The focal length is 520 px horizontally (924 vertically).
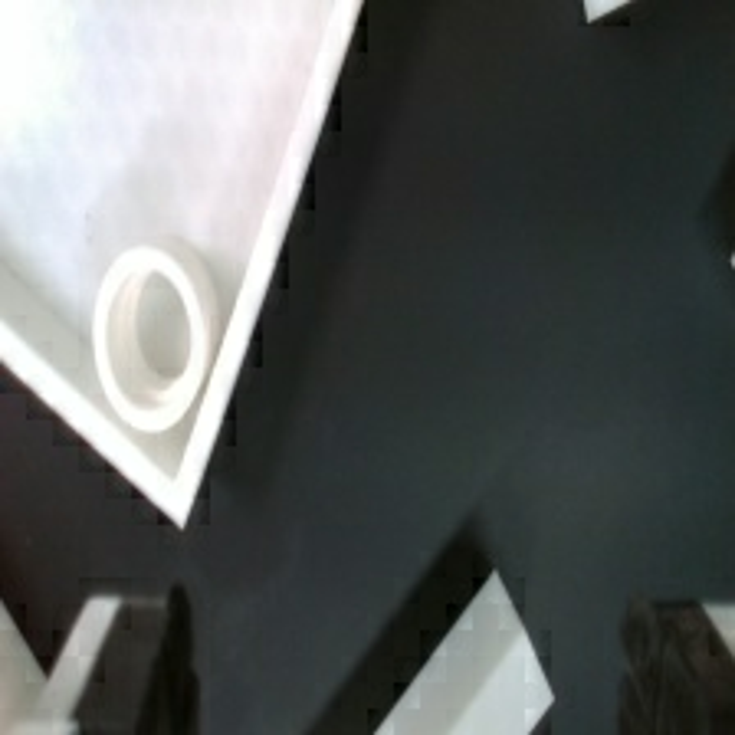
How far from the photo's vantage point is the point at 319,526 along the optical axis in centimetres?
20.5

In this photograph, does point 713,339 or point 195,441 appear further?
point 713,339

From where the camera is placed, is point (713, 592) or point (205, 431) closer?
point (205, 431)

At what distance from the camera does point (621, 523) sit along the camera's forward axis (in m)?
0.223

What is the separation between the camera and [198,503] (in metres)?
0.197

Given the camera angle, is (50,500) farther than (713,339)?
No

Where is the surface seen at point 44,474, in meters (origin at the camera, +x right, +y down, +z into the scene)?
(-0.119, 0.023, 0.189)

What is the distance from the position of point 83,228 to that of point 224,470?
0.068 meters

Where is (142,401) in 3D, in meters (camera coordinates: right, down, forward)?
(-0.074, 0.007, 0.167)

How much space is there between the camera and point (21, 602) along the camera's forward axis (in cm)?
19.3

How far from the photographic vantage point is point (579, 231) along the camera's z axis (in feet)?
0.674

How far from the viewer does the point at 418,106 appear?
19.1 cm

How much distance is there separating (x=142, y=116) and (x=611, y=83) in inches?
6.83

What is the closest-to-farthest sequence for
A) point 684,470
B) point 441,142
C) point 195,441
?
point 195,441 → point 441,142 → point 684,470

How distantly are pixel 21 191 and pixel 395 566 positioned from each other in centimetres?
15.5

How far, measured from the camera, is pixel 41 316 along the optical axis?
0.580 feet

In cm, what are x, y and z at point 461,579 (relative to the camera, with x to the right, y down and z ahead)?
(3.7, 5.1, 21.5)

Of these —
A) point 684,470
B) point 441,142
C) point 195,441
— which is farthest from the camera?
point 684,470

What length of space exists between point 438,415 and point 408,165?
5.6cm

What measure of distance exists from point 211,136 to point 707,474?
0.218m

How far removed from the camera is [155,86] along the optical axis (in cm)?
17.9

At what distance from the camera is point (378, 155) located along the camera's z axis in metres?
0.191

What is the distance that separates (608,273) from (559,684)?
10.1cm
